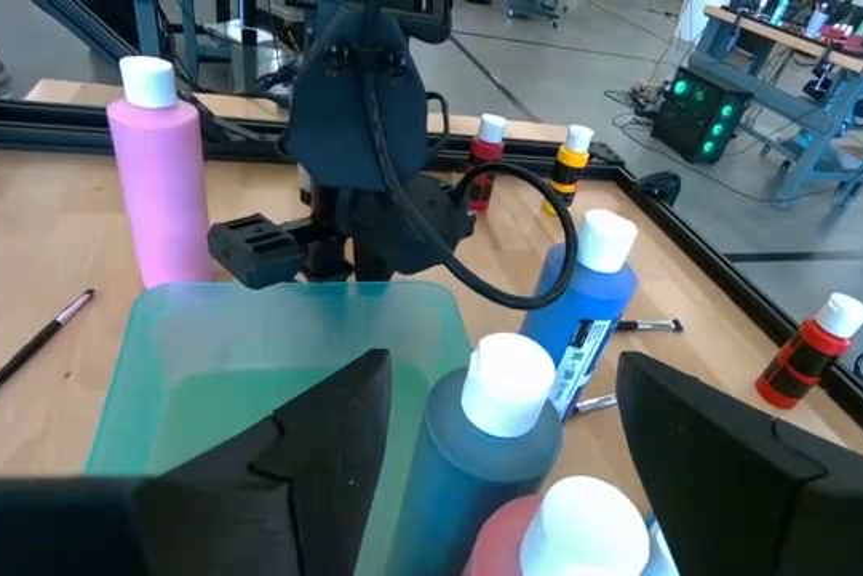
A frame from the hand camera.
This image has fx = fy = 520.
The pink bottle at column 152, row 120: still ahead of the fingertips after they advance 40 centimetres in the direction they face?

No

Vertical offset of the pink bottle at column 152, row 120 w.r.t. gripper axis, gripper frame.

3.8 centimetres up

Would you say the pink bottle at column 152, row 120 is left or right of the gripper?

Left

